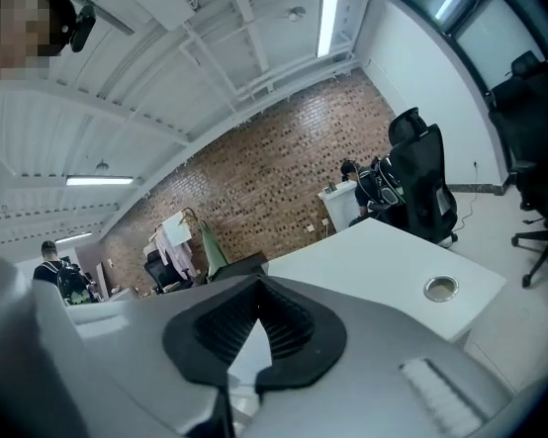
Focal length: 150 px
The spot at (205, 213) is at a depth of 247cm.
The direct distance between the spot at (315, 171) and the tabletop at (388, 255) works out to 195cm.
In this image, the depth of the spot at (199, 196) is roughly 243cm.
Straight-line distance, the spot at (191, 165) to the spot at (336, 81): 294cm.
